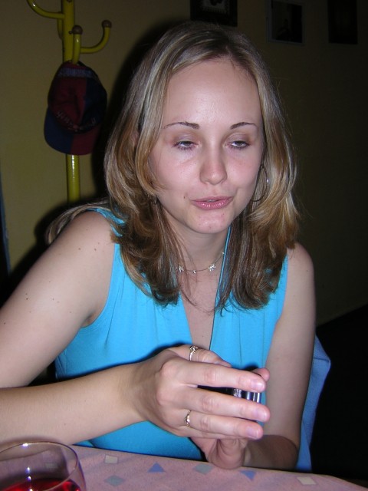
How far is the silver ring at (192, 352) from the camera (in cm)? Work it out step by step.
Opposite edges: (197, 346), (188, 360)
Actual span: about 1.5 cm
Span in pixels = sqrt((197 - 188)^2 + (360 - 346)^2) = 17 px
Focal length: about 570 px
Depth = focal length * actual span / span in pixels = 570 * 1.5 / 17 = 50.3 cm
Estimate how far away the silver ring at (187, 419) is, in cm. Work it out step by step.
Opposite edges: (188, 410), (188, 426)
Actual span: about 1.5 cm
Span in pixels = 426 - 410 = 16 px
Depth = focal length * actual span / span in pixels = 570 * 1.5 / 16 = 53.4 cm
